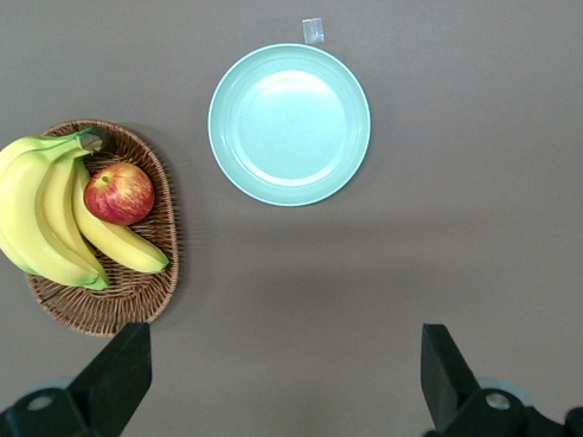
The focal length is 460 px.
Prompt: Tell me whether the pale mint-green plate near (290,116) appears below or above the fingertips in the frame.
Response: above

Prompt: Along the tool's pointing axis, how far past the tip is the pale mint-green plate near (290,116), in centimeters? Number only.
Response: 41.8

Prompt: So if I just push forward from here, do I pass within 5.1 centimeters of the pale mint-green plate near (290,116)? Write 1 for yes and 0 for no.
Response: 0

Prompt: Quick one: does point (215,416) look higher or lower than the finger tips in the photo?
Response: lower

